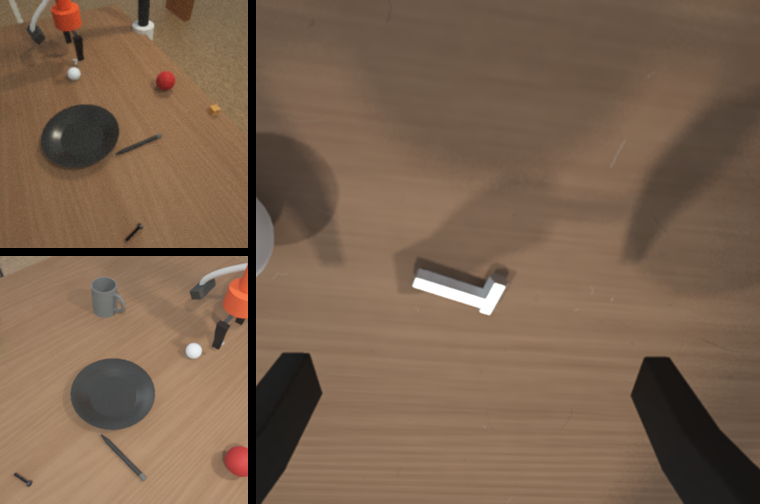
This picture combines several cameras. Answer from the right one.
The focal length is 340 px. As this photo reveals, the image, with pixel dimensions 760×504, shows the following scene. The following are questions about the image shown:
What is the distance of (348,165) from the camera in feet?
0.379

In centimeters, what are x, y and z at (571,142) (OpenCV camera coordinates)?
(2.2, -3.8, 11.8)

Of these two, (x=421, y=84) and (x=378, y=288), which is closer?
(x=421, y=84)

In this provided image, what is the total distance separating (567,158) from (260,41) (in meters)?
0.099

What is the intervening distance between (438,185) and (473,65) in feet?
0.132

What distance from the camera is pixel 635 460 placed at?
227 millimetres

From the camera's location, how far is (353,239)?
0.130 metres

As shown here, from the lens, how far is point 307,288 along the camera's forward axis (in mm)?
140

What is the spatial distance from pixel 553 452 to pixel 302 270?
7.13 inches

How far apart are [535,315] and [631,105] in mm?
92

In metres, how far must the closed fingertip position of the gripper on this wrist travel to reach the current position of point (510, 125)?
0.084

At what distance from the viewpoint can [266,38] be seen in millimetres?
96

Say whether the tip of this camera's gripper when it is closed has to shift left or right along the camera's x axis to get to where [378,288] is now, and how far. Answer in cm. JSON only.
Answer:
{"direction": "left", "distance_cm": 4.5}

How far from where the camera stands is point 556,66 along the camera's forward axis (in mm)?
106

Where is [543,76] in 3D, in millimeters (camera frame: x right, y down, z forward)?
(11, -55, 107)

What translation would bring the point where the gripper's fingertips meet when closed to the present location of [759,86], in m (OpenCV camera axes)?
(0.091, -0.094, 0.001)

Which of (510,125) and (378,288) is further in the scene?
(378,288)

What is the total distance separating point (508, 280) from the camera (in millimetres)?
146

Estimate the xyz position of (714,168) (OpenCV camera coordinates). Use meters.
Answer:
(0.074, -0.030, 0.127)

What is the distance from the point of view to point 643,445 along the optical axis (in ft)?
0.718

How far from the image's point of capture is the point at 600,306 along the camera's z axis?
6.19 inches

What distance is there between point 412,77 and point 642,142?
0.259ft

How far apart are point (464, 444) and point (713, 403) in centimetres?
14.6
